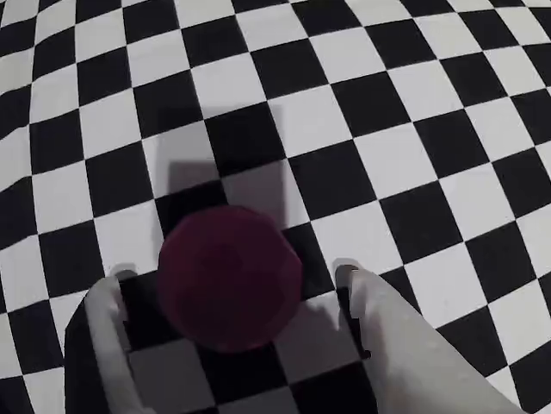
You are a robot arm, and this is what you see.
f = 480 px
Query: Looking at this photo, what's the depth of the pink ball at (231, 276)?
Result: About 9.4 cm
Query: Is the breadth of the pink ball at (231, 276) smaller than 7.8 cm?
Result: Yep
